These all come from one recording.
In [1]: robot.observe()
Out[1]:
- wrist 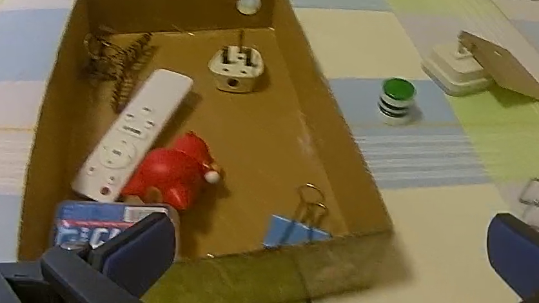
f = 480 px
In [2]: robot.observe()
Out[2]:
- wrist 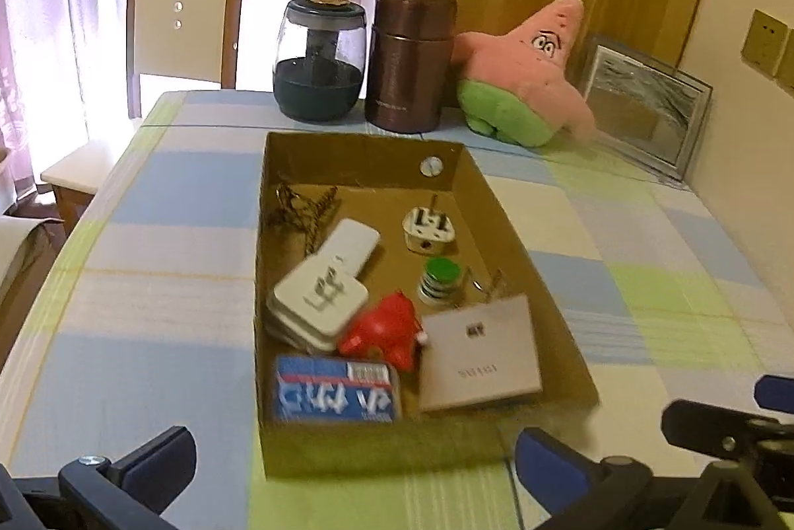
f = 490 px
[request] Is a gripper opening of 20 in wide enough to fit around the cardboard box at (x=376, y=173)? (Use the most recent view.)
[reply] Yes
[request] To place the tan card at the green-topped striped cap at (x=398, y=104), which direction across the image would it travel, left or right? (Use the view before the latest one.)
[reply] Left
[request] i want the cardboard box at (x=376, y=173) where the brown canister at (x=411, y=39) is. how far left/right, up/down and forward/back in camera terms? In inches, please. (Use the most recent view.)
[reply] Right 2.0 in, up 7.7 in, forward 1.4 in
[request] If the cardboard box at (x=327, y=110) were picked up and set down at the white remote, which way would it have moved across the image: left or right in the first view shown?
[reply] Left
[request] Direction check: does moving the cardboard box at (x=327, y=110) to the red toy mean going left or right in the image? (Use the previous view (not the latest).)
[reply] Left
